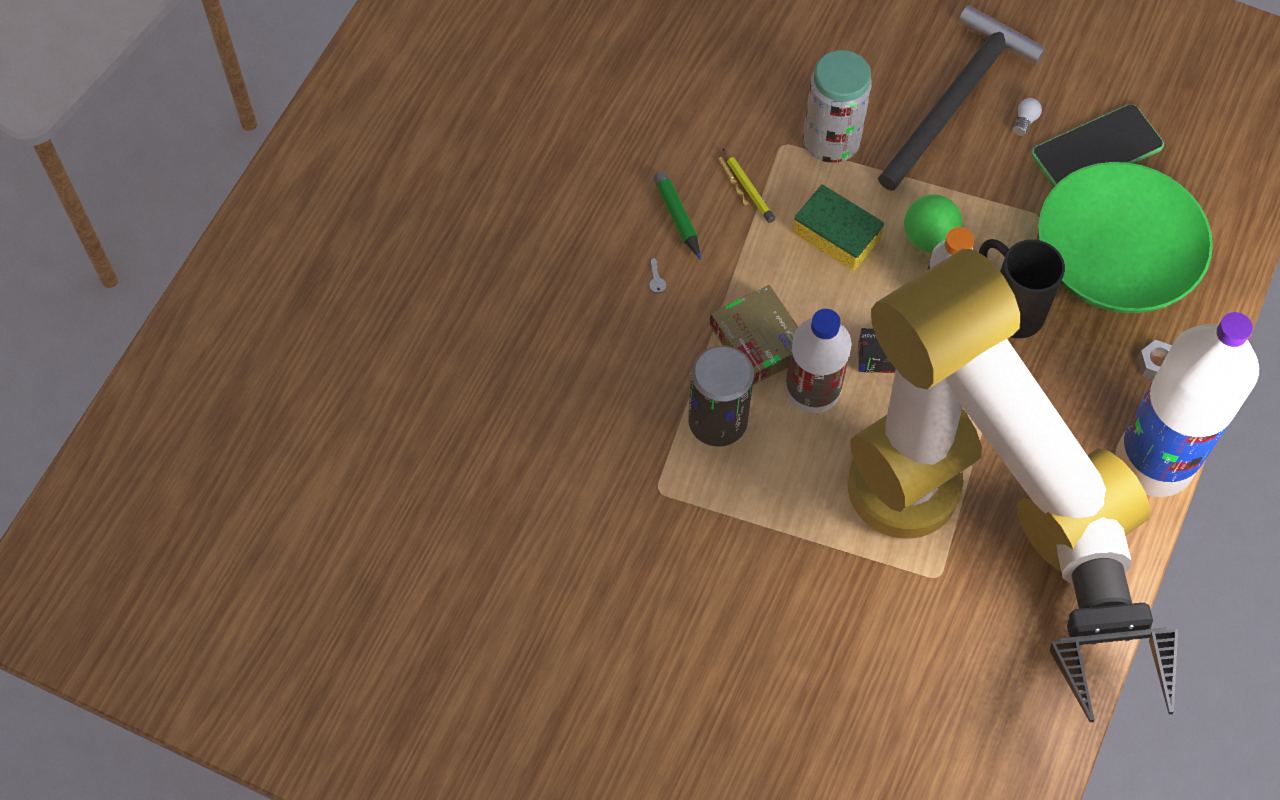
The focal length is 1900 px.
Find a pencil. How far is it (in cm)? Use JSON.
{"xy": [749, 187], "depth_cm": 222.9}
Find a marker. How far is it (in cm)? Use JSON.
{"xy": [677, 211], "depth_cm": 220.6}
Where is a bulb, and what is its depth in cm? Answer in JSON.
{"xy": [1026, 115], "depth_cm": 226.2}
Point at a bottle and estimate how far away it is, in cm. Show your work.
Position in the image: (818, 362)
Opposite edges: (790, 355), (846, 365)
Span in the image = √((846 - 790)² + (365 - 355)²) = 57 px
Physical span ≈ 6.0 cm
Depth = focal length × physical span / span in the image = 1900 × 6.0 / 57 = 200.0 cm
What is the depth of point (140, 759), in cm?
284.8
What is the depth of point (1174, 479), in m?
2.027
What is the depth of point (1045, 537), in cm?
198.5
